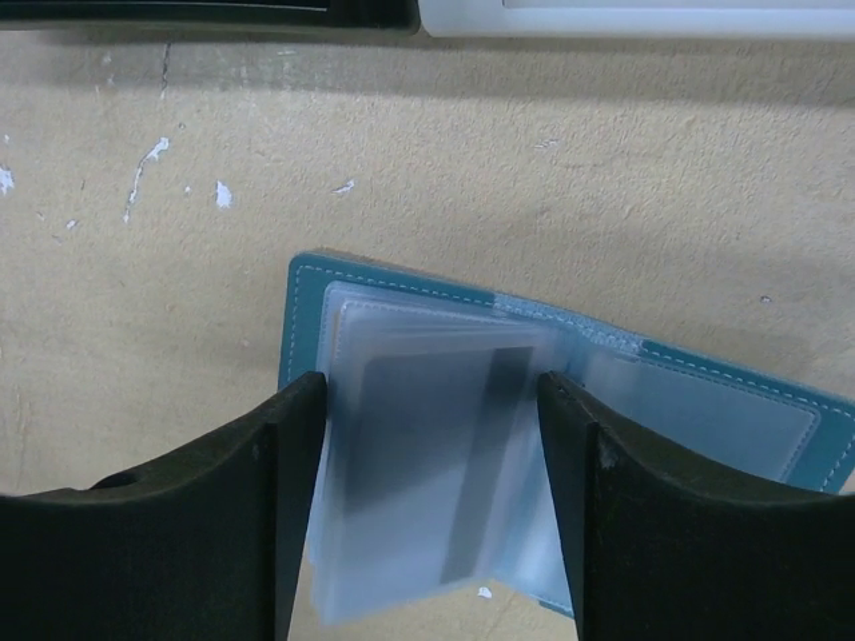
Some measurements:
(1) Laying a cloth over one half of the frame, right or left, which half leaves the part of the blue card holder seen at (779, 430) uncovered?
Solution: Left.
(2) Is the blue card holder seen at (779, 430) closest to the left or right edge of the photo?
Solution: Right.
